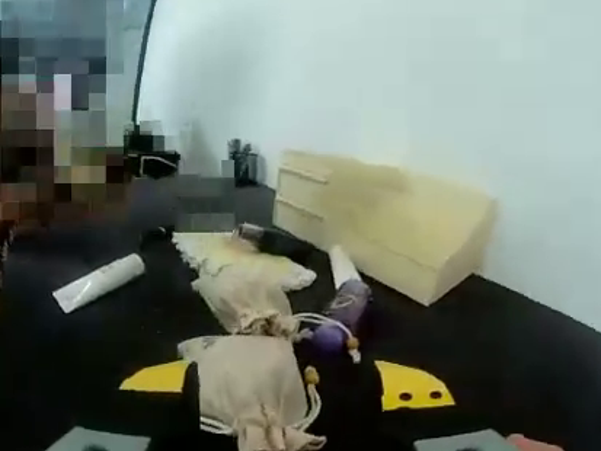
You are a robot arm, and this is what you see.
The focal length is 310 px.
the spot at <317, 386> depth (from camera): 228 mm
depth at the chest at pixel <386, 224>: 490 mm
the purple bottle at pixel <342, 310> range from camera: 291 mm
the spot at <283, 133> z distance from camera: 898 mm
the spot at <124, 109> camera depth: 2203 mm
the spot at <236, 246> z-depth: 425 mm
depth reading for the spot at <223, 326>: 283 mm
